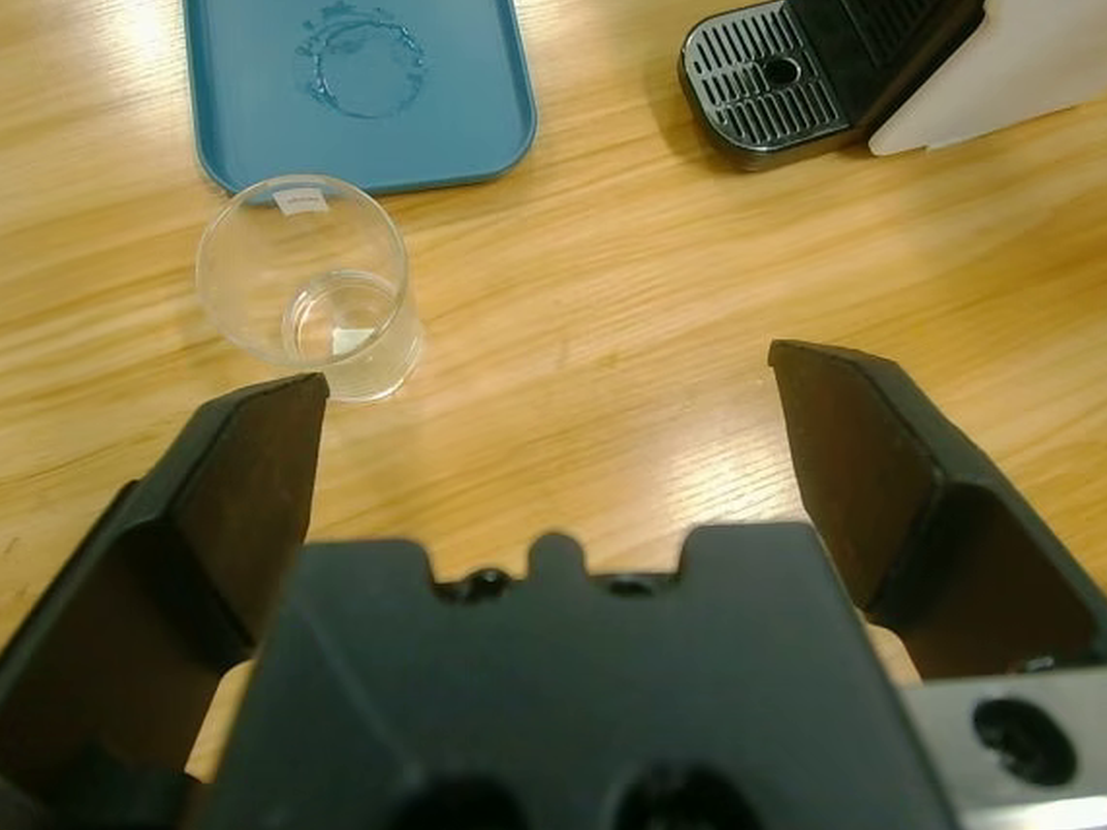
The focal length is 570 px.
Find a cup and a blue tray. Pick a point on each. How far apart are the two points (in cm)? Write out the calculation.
Cup: at (301, 262), depth ≈ 28.7 cm
Blue tray: at (357, 49), depth ≈ 30.8 cm
Gap in the image plane ≈ 12.2 cm
Depth gap = 30.8 - 28.7 = 2.1 cm
Distance = √(gap in the image plane² + depth gap²) = √(12.2² + 2.1²) = 12.4 cm
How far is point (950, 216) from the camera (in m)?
0.330
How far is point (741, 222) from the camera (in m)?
0.316
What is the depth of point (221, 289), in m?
0.215
